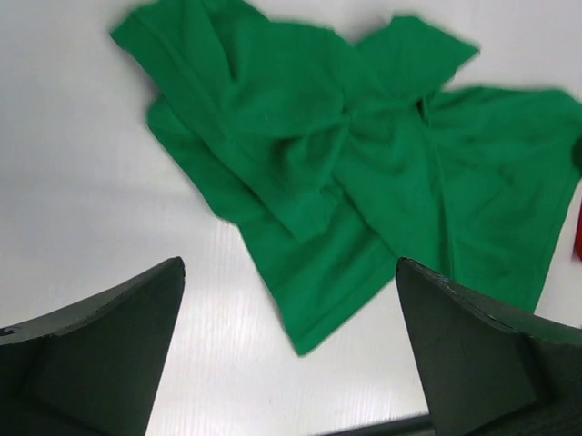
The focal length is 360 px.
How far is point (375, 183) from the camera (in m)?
0.315
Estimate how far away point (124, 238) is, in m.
0.245
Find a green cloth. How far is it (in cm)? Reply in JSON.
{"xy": [326, 144], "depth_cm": 27.0}
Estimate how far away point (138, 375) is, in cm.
10.5
